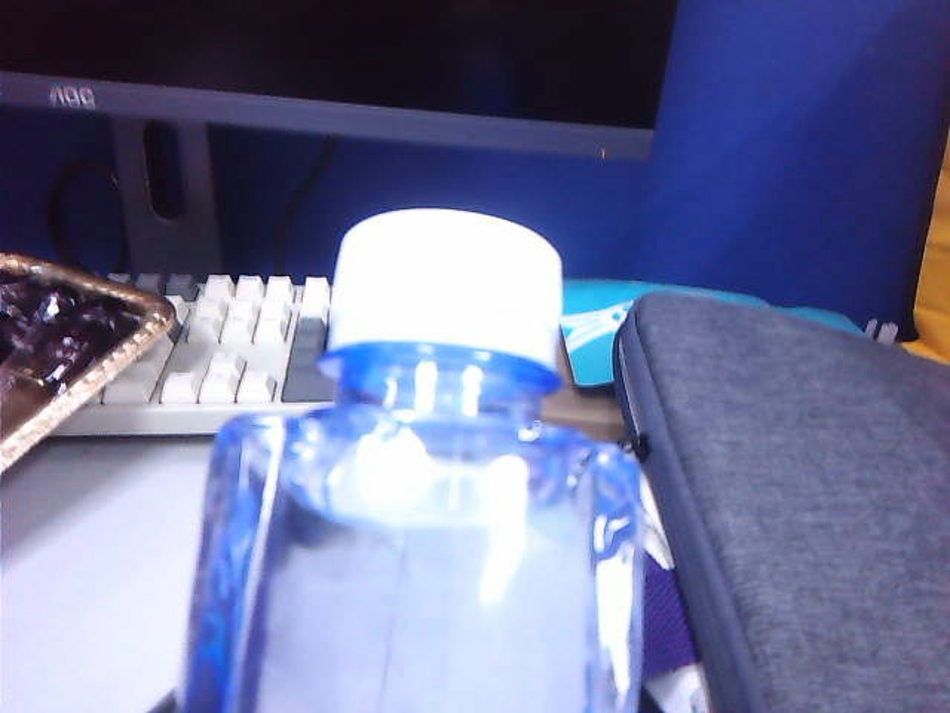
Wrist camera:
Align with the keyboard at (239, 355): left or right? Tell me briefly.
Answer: Left.
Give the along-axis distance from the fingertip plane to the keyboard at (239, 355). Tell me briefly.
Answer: Roughly 0.284 m.
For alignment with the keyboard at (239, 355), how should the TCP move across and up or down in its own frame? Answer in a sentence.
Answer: It's 0.145 m left and 0.133 m down.
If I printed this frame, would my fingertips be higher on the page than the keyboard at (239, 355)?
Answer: No.
